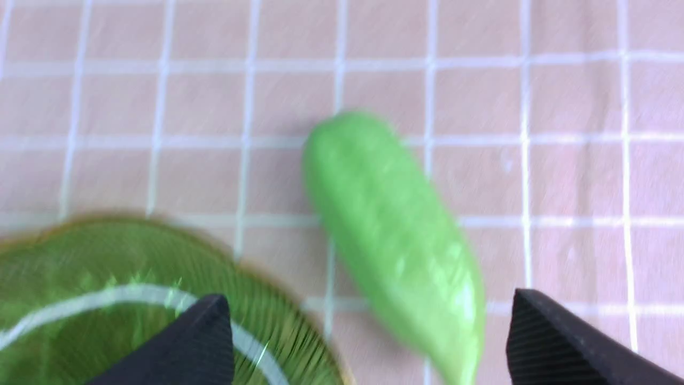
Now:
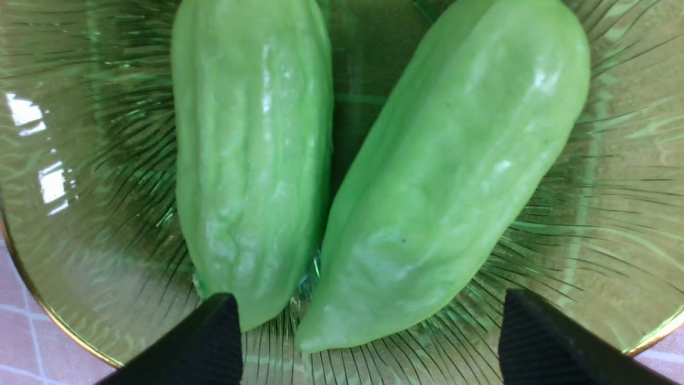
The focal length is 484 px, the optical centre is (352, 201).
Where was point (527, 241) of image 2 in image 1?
out of view
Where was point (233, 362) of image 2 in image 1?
on the gripper
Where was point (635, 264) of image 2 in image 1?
out of view
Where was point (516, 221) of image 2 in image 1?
out of view
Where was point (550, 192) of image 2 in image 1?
out of view
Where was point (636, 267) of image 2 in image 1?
out of view
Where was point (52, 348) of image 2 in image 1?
out of view
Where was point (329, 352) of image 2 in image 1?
out of view
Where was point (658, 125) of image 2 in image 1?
out of view
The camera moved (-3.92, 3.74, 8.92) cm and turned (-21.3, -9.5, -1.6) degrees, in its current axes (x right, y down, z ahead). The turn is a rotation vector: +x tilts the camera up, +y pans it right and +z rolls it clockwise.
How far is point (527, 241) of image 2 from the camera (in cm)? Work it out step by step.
Match in image 1: out of view, so can't triangulate
Depth by eye: about 17.4 cm
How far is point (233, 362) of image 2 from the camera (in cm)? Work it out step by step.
Match in image 1: it moves with the camera, so can't triangulate
Depth by eye: about 11.2 cm
